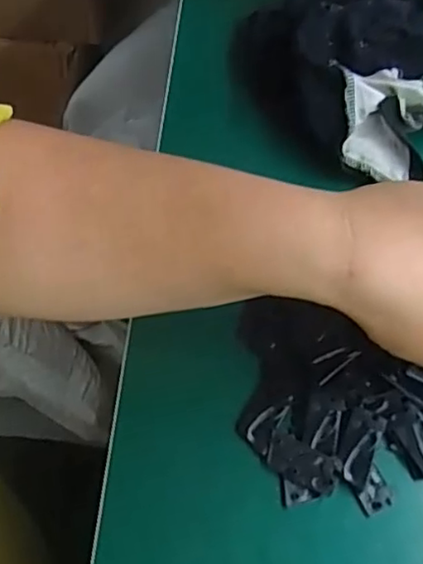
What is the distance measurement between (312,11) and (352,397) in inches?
9.20

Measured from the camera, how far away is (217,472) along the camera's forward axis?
32.4 cm

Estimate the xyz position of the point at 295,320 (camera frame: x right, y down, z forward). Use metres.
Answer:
(0.044, 0.018, 0.348)

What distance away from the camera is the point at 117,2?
1038 millimetres

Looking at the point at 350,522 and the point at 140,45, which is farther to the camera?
the point at 140,45

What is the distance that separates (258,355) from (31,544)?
0.214 m

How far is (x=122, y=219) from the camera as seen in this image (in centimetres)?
27.9

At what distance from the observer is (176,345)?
0.341 meters

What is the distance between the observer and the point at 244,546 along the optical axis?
0.314m

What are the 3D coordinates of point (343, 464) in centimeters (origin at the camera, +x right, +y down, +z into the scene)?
(6.1, 8.2, 32.0)

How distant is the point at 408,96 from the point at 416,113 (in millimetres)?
14

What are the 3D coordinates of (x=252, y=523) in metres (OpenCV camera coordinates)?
(0.018, 0.108, 0.317)

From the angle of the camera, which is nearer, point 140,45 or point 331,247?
point 331,247

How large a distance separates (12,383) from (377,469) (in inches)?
28.52

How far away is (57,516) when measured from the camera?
1.483ft

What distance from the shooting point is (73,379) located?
94.3 cm

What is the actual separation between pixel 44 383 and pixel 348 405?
2.268 feet

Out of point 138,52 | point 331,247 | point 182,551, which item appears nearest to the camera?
point 331,247

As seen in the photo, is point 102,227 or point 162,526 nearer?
point 102,227

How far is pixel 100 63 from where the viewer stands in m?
0.869

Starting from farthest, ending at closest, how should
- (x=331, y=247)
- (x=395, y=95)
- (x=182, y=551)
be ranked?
(x=395, y=95) → (x=182, y=551) → (x=331, y=247)

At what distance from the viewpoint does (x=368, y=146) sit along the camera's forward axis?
404 mm

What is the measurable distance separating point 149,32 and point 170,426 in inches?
26.43
